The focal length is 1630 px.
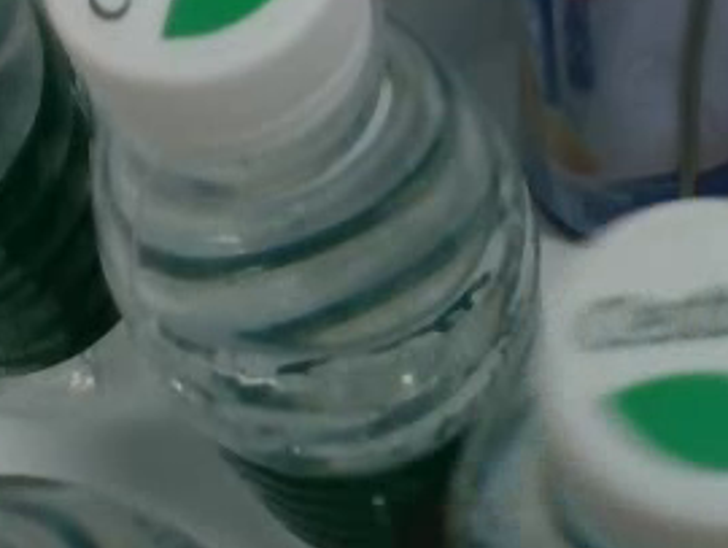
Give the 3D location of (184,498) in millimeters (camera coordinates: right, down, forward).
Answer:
(-37, 46, 336)

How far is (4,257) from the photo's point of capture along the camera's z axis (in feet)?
0.938

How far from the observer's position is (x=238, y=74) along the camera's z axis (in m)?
0.171

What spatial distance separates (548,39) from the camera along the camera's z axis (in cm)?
27.4

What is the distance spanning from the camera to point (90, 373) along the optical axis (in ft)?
1.124

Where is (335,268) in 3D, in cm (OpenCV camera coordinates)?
(-0.3, -0.1, 20.2)

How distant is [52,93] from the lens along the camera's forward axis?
276 millimetres

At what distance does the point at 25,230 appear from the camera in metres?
0.284

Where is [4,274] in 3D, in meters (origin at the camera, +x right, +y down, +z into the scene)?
(-0.063, 0.000, 0.290)

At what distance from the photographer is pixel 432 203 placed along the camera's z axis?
0.672ft

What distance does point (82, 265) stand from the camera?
1.008ft

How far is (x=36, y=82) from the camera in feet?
0.886
